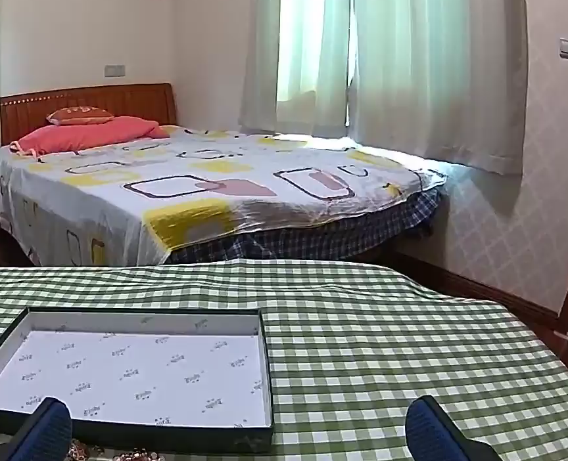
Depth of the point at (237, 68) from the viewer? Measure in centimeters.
around 255.9 centimeters

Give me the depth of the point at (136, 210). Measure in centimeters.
around 81.7 centimeters

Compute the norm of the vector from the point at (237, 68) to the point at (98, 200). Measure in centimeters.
around 193.8 centimeters

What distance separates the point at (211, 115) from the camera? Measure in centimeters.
around 282.6 centimeters

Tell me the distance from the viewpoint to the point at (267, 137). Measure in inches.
around 91.0 inches

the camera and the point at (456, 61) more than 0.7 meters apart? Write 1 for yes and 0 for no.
1

